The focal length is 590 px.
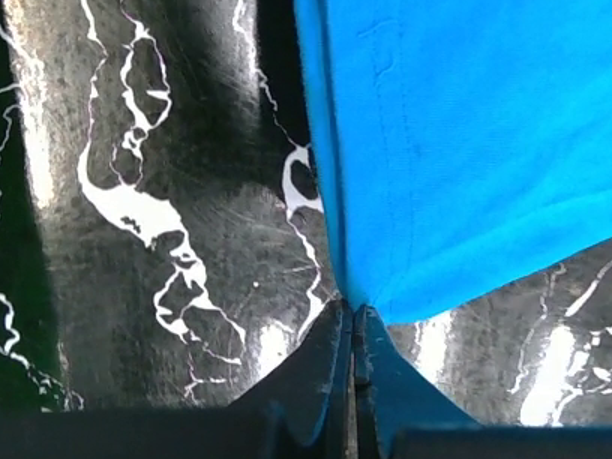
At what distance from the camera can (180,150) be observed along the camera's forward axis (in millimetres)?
163

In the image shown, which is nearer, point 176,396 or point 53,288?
point 53,288

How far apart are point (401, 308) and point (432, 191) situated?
4.0cm

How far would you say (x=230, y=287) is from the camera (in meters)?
0.189

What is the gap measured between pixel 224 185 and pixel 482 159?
8.2cm

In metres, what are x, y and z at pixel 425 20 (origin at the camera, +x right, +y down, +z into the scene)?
(0.033, -0.059, 0.162)

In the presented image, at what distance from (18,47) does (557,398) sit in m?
0.253

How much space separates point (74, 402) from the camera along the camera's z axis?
198 mm

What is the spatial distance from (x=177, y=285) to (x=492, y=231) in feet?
0.348

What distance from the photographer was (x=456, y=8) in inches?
6.36

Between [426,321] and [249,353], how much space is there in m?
0.067

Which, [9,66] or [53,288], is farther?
[53,288]

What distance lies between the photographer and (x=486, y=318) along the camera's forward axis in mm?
224

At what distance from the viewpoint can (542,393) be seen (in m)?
0.259

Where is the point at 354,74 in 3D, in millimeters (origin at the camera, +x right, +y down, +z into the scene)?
(14, -44, 168)

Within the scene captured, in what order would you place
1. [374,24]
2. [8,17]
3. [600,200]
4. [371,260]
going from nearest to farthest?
[8,17] < [374,24] < [371,260] < [600,200]

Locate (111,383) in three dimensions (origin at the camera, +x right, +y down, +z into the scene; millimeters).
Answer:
(-64, 51, 198)

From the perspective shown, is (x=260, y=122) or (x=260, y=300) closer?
(x=260, y=122)

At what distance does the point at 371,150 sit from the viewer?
0.589 ft

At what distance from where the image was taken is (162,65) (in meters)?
0.150

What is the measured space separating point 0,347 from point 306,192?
102 mm

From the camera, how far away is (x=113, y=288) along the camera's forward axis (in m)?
0.180

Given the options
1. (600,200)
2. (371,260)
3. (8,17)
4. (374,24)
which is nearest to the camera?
(8,17)
